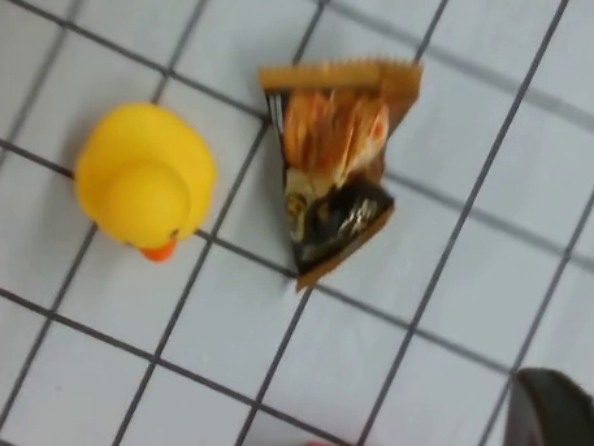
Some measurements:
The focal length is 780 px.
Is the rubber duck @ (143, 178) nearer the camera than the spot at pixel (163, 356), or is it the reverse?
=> rubber duck @ (143, 178)
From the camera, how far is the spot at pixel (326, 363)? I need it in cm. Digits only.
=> 29.8
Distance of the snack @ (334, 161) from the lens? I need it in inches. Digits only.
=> 10.5
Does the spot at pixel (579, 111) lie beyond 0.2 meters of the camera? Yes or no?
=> yes
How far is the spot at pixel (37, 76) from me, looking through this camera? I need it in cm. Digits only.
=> 29.1
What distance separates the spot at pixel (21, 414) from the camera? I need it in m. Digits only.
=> 0.291
